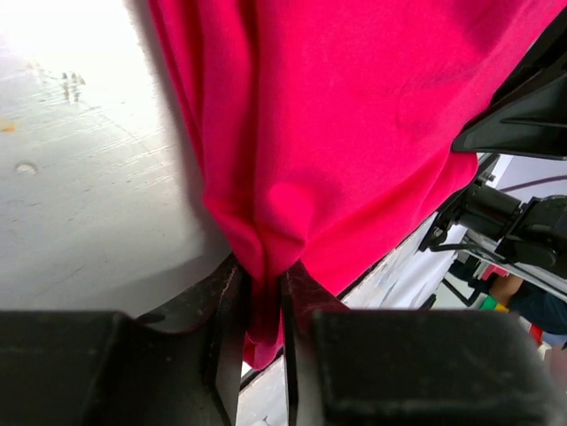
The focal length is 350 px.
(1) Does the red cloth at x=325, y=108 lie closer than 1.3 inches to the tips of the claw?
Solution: no
